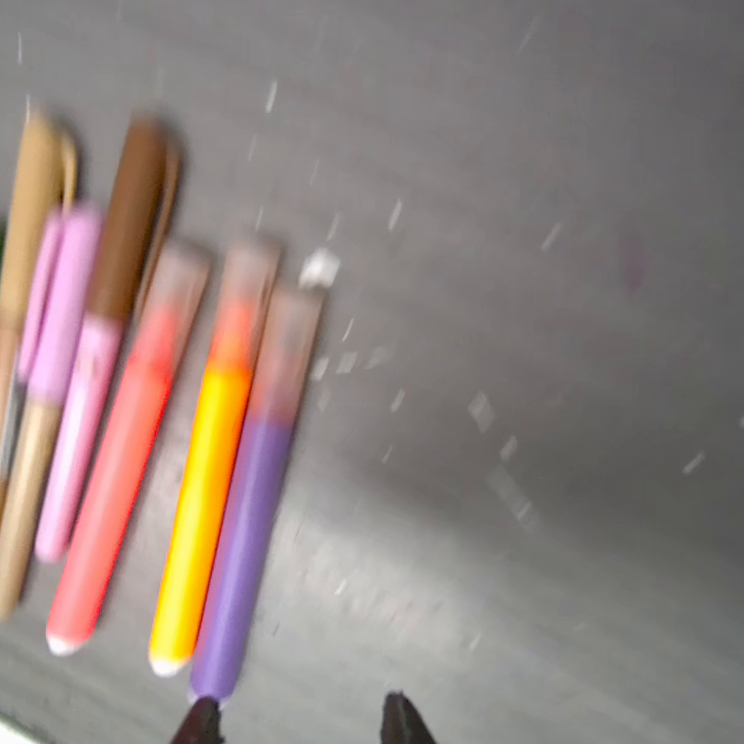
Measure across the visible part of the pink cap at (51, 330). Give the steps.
True span ≈ 5.9 cm
Opposite edges: (37, 399), (77, 205)
Span in the image = √((77 - 37)² + (399 - 205)²) = 198 px
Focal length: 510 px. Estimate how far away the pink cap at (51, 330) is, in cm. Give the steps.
Distance = focal length · true span / span in the image = 510 · 5.9 / 198 = 15.2 cm
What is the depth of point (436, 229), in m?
0.15
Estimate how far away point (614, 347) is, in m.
0.15
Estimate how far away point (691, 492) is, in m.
0.15
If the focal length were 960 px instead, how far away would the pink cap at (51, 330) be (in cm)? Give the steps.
Distance = focal length · true span / span in the image = 960 · 5.9 / 198 = 28.6 cm
